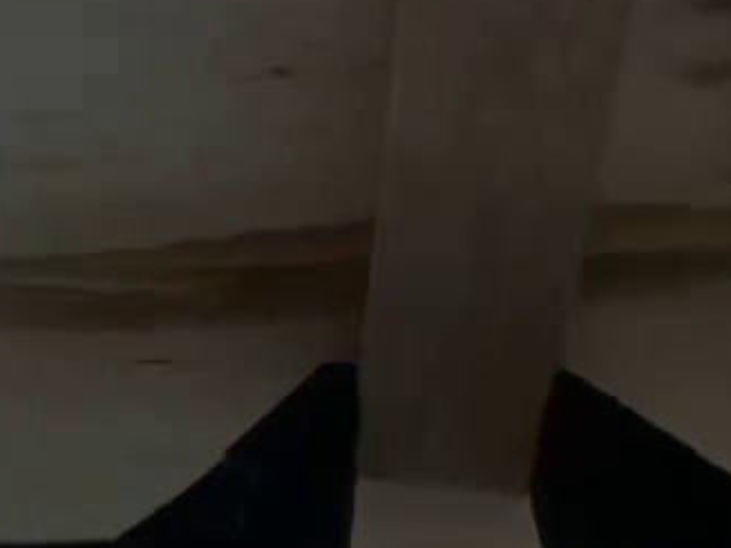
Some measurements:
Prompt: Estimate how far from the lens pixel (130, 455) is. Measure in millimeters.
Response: Approximately 111 mm

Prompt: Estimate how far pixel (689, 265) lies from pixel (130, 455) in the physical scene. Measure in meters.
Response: Approximately 0.087 m

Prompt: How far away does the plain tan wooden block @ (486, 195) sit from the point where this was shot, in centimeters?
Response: Approximately 9.7 cm

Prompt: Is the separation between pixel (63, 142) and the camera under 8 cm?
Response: No

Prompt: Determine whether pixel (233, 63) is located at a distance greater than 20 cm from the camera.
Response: No

